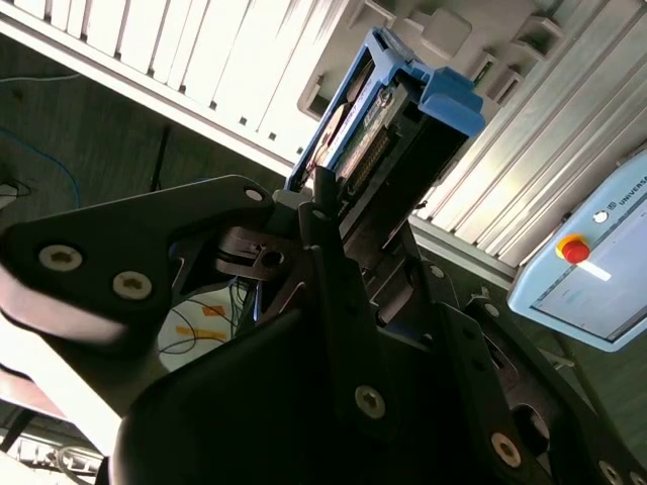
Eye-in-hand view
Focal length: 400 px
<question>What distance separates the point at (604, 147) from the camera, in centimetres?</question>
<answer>48.2 cm</answer>
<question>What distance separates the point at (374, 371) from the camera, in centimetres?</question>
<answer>7.4 cm</answer>
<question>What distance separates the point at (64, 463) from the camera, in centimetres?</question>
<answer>94.6 cm</answer>
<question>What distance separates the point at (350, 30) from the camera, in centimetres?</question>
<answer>42.3 cm</answer>
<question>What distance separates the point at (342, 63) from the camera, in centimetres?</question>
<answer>44.4 cm</answer>
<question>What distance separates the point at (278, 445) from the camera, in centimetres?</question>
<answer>6.0 cm</answer>
